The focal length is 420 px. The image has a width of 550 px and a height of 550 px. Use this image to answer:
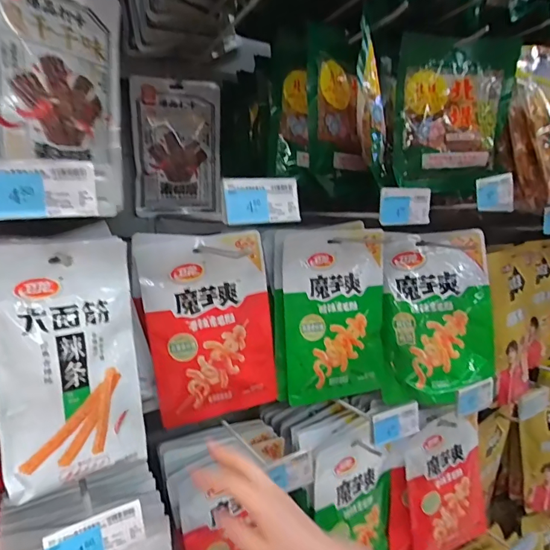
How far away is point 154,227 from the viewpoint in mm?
721

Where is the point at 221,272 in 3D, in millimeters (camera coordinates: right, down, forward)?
(-72, -3, 563)

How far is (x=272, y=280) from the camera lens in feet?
2.057

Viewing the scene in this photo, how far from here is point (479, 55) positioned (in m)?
0.592

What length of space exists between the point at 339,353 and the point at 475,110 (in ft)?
1.317

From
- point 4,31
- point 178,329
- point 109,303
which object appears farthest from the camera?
point 178,329

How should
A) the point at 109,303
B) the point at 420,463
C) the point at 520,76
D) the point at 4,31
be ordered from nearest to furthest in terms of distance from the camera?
the point at 4,31 → the point at 109,303 → the point at 520,76 → the point at 420,463

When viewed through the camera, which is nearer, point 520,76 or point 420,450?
point 520,76

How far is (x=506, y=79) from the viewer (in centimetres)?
60.1

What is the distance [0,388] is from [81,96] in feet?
0.993

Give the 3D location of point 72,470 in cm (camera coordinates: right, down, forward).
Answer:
(-20.7, 19.9, 42.6)

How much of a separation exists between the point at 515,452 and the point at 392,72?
2.694ft

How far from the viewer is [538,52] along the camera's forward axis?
2.069 ft

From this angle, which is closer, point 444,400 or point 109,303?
point 109,303

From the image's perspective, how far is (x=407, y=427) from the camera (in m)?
0.560

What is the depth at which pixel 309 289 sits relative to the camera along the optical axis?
0.613m

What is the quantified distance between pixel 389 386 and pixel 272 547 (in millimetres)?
379

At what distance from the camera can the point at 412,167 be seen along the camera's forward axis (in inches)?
23.64

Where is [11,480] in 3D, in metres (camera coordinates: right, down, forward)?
(-0.251, 0.196, 0.397)

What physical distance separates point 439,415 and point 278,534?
420 millimetres

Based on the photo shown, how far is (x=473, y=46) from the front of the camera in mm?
589

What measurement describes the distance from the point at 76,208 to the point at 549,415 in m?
0.969

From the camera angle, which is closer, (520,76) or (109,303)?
(109,303)
